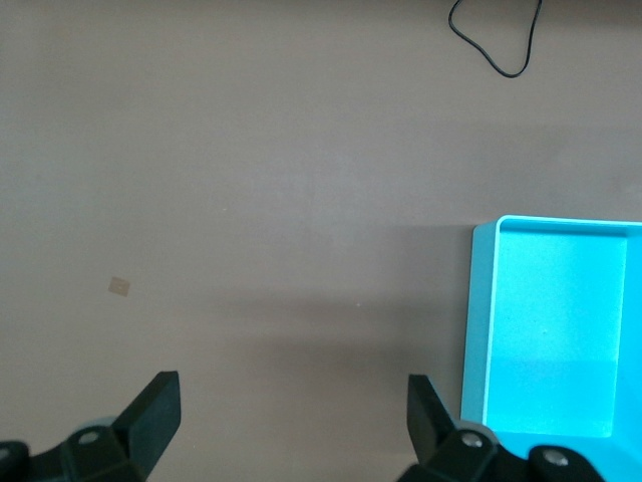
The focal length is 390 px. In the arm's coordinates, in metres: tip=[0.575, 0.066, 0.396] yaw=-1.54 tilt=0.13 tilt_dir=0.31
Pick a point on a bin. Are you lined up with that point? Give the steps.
Bin: at (472, 331)
Where the gripper would land: (323, 285)
Gap right in the image ≈ 0.206 m
Gap up in the image ≈ -0.063 m
Image right, in the arm's axes = (cos(yaw), sin(yaw)) = (cos(-1.54), sin(-1.54)) = (0.031, -1.000)
Image up, in the arm's axes = (-sin(yaw), cos(yaw)) = (1.000, 0.031)
Move = gap right × image right + gap up × image up = 0.206 × (0.031, -1.000) + (-0.063) × (1.000, 0.031) = (-0.057, -0.208) m
New position = tip + move = (0.575, 0.066) + (-0.057, -0.208) = (0.518, -0.142) m
Distance to move = √((-0.057)² + (-0.208)²) = 0.216 m
Lined up (within 0.02 m)? 0.216 ≥ 0.02, so no
